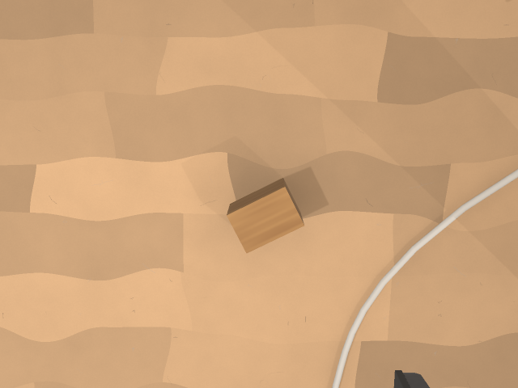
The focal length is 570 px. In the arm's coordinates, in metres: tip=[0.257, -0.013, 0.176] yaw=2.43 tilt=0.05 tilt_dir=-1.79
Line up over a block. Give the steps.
Block: at (265, 216)
Spot straight below the gripper: (245, 168)
Offset right in the image: about 0.012 m
Offset up in the image: about -0.023 m
Image right, in the arm's axes = (cos(yaw), sin(yaw)) = (cos(2.43), sin(2.43)) = (-0.757, 0.653)
Image up, in the arm's axes = (-sin(yaw), cos(yaw)) = (-0.653, -0.757)
Move = offset right * image right + offset up * image up = 0.012 * (-0.757, 0.653) + (-0.023) * (-0.653, -0.757) = (0.006, 0.025) m
Target = tip + move = (0.257, -0.013) + (0.006, 0.025) = (0.263, 0.012) m
Length of the move = sqrt(0.006^2 + 0.025^2) = 0.026 m
Already lined up (within 0.02 m)? 0.026 >= 0.02, so no
